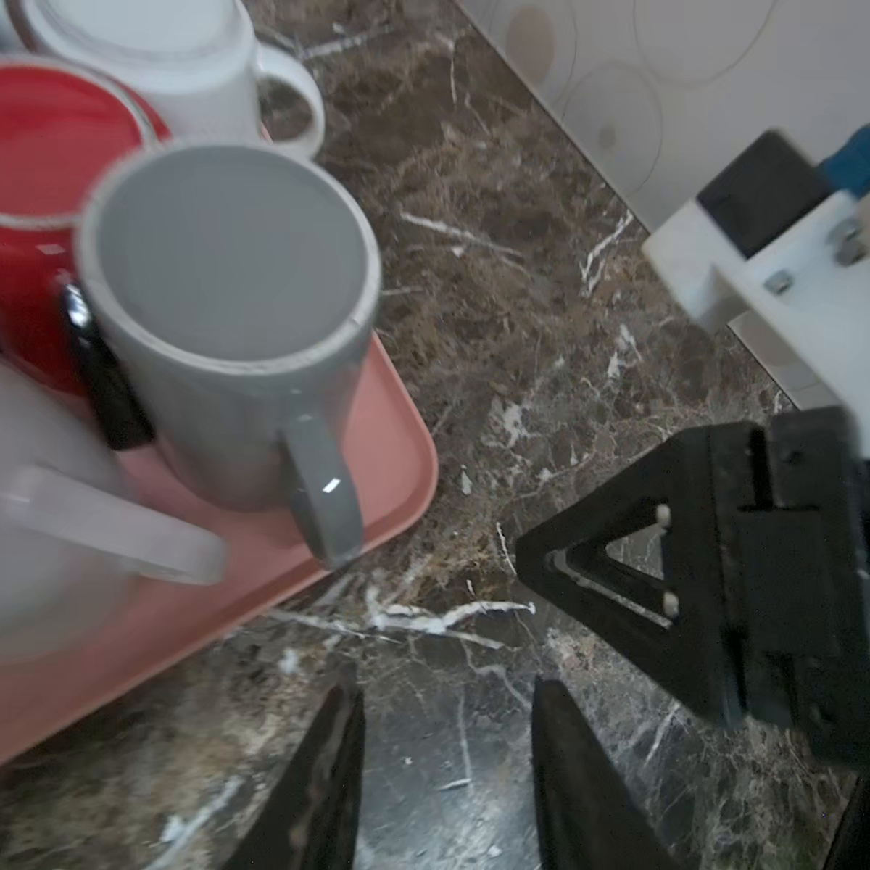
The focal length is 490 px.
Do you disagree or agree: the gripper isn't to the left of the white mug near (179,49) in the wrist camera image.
agree
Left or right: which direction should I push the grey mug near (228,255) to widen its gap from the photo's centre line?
left
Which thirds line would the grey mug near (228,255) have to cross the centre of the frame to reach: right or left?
right
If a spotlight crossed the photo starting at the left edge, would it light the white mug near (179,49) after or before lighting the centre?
before
